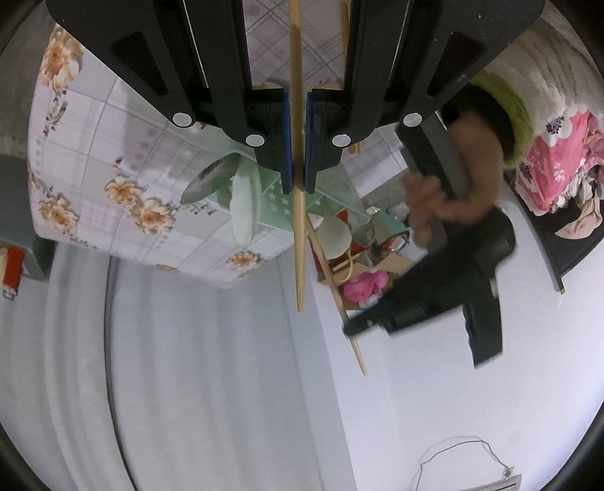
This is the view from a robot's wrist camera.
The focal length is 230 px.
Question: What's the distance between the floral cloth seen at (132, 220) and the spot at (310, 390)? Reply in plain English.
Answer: The Euclidean distance from the floral cloth seen at (132, 220) to the spot at (310, 390) measures 40.0 inches.

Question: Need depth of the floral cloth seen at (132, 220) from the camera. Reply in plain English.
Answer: Measured from the camera, the floral cloth seen at (132, 220) is 13.0 inches away.

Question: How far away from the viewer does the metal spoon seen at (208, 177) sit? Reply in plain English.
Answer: From the lens, the metal spoon seen at (208, 177) is about 5.7 inches away.

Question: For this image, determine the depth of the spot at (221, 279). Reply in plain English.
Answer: Relative to the camera, the spot at (221, 279) sits at a depth of 23.7 inches.

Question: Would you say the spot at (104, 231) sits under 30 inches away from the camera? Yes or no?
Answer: Yes.

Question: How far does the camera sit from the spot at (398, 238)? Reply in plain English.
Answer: From the look of it, the spot at (398, 238) is 47.9 inches from the camera.

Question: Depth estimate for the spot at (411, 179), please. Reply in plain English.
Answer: Seen from the camera, the spot at (411, 179) lies at a depth of 4.8 inches.

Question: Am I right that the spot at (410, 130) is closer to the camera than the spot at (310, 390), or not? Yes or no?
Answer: Yes.

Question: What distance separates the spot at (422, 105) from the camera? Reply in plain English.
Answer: From the viewpoint of this photo, the spot at (422, 105) is 2.3 inches away.

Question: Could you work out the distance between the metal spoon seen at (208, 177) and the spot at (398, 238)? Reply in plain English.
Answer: The direct distance between the metal spoon seen at (208, 177) and the spot at (398, 238) works out to 49.1 inches.

